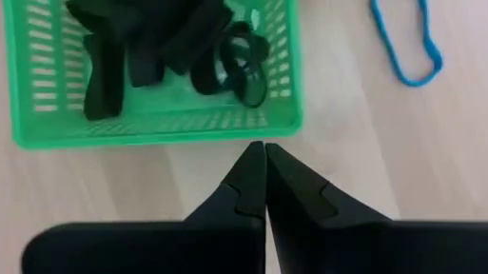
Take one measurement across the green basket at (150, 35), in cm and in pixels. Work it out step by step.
Real size ~ 15.0 cm
Edge pixels: (7, 41), (298, 30)
Size in the image = sqrt((298 - 7)**2 + (41 - 30)**2) = 291 px
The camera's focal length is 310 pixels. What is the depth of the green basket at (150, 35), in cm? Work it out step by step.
Depth = focal length * real size / size in the image = 310 * 15.0 / 291 = 16.0 cm
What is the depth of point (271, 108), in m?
0.186
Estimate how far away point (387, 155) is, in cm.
20.6
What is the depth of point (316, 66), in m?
0.207
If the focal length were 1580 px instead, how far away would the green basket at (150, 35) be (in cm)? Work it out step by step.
Depth = focal length * real size / size in the image = 1580 * 15.0 / 291 = 81.4 cm
